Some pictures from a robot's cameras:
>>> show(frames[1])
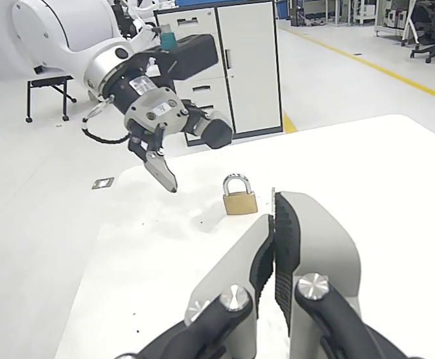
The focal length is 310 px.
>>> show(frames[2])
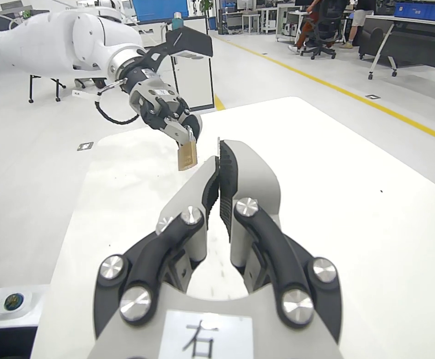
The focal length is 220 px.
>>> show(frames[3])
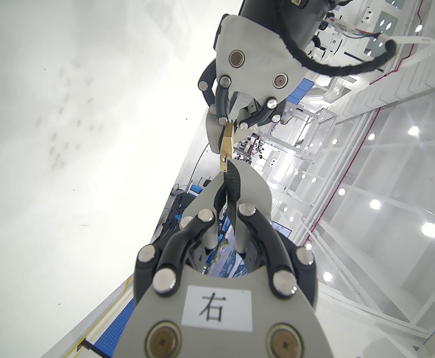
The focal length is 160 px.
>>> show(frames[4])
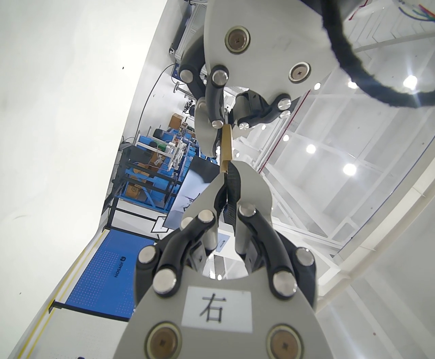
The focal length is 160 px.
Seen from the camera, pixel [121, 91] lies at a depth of 13.5in.
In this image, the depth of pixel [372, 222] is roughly 139.6in.
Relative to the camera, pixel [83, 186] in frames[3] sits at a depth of 8.8in.
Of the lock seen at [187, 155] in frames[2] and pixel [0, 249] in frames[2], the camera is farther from pixel [0, 249] in frames[2].
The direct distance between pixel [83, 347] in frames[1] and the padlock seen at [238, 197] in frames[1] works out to 10.0in.
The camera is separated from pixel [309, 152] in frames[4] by 228.1in.
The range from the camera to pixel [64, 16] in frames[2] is 12.1in.
